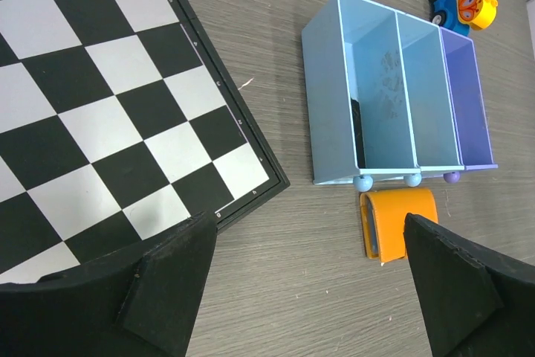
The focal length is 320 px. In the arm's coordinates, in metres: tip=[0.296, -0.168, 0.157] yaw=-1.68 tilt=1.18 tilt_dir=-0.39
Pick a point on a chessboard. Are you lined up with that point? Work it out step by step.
Chessboard: pixel (134, 148)
Where the gripper would land, going straight down: (221, 232)
Offset right in the picture: about -0.066 m
Offset up in the picture: about 0.055 m
Picture right, in the arm's axes = (cos(yaw), sin(yaw)) = (cos(-1.68), sin(-1.68)) = (-0.109, -0.994)
Picture up, in the arm's axes = (-sin(yaw), cos(yaw)) = (0.994, -0.109)
Move = offset right * picture right + offset up * picture up = -0.066 * (-0.109, -0.994) + 0.055 * (0.994, -0.109) = (0.062, 0.060) m
New position = tip + move = (0.296, -0.168) + (0.062, 0.060) = (0.358, -0.108) m
Length of the move = sqrt(0.062^2 + 0.060^2) = 0.086 m
Lined up (within 0.02 m)? 0.086 >= 0.02, so no
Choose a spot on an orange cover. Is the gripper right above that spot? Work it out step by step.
Orange cover: pixel (394, 202)
Where the gripper would land, going straight down: (221, 232)
Offset right in the picture: about 0.192 m
Offset up in the picture: about 0.038 m
Picture right, in the arm's axes = (cos(yaw), sin(yaw)) = (cos(-1.68), sin(-1.68)) = (-0.109, -0.994)
Picture up, in the arm's axes = (-sin(yaw), cos(yaw)) = (0.994, -0.109)
Move = offset right * picture right + offset up * picture up = 0.192 * (-0.109, -0.994) + 0.038 * (0.994, -0.109) = (0.017, -0.195) m
New position = tip + move = (0.296, -0.168) + (0.017, -0.195) = (0.313, -0.363) m
Length of the move = sqrt(0.017^2 + (-0.195)^2) = 0.196 m
Lined up (within 0.02 m)? 0.196 >= 0.02, so no
